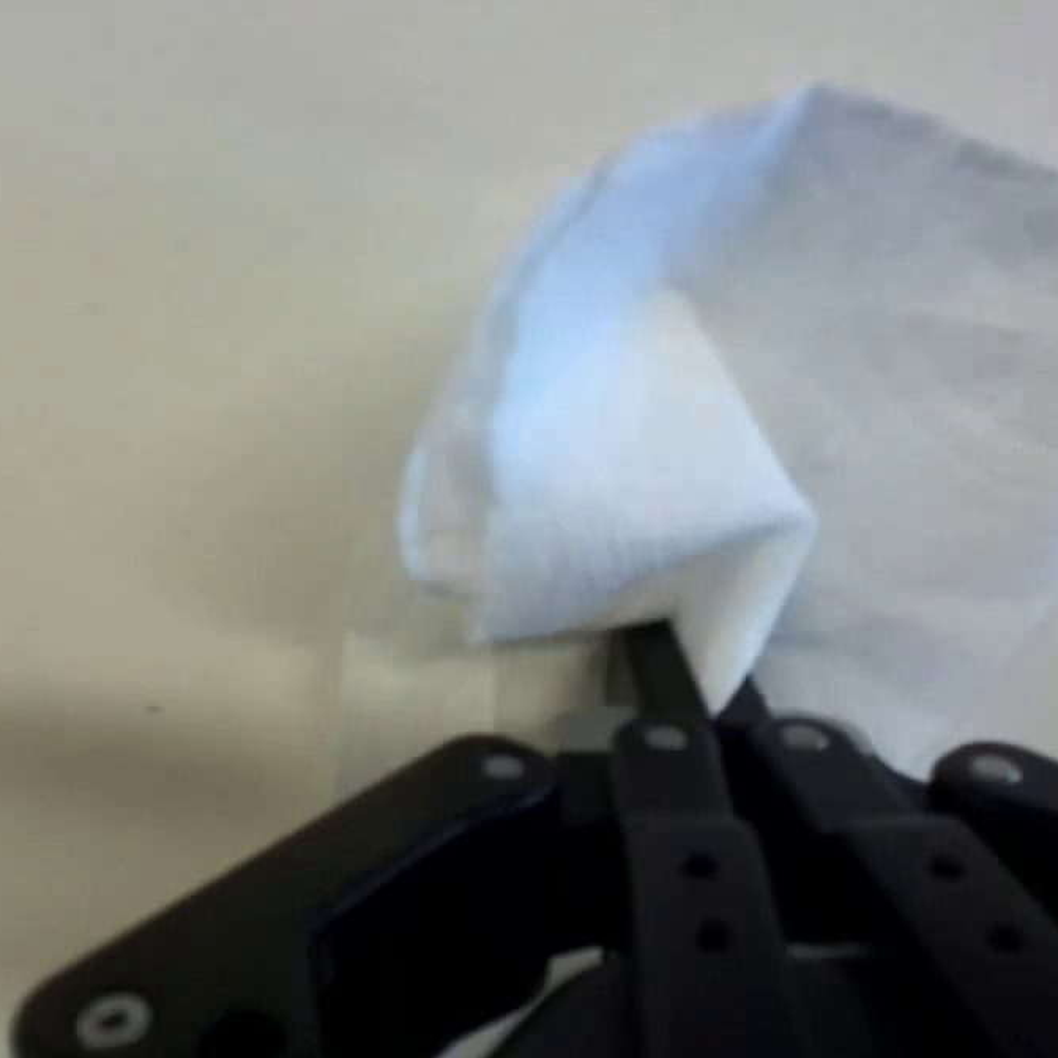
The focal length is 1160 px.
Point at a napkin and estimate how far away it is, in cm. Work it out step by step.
Pixel: (948, 347)
Edge pixels: (730, 693), (939, 121)
Size in the image = √((939 - 730)² + (693 - 121)²) = 609 px
Actual size ≈ 8.0 cm
Distance from the camera = focal length × actual size / size in the image = 1160 × 8.0 / 609 = 15.2 cm
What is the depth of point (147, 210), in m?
0.152
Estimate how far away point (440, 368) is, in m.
0.160
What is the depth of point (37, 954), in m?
0.181
